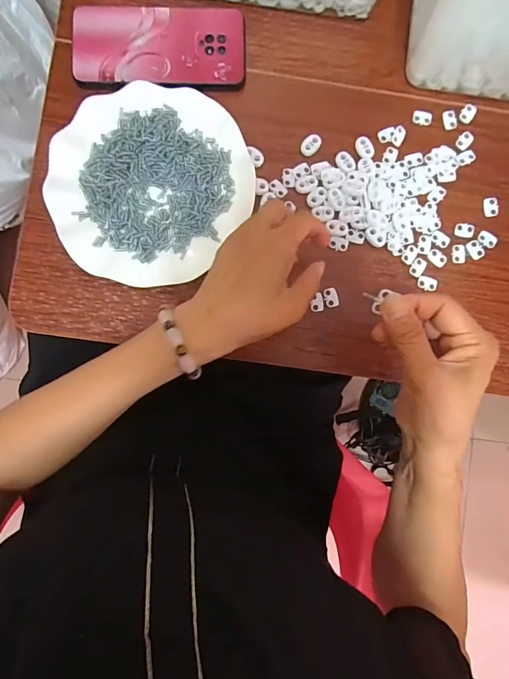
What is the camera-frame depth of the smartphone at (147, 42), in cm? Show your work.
Edges: (72, 45), (245, 49)
True span across the line of sight ≈ 17.0 cm
Apparent span = √((245 − 72)² + (49 − 45)²) = 173 px
Focal length ≈ 390 px
Depth = focal length × true span ÷ apparent span = 390 × 17.0 ÷ 173 = 38.3 cm
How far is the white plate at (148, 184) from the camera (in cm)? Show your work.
Edges: (42, 186), (255, 186)
True span across the line of sight ≈ 20.2 cm
Apparent span = 255 − 42 = 213 px
Depth = focal length × true span ÷ apparent span = 390 × 20.2 ÷ 213 = 37.0 cm
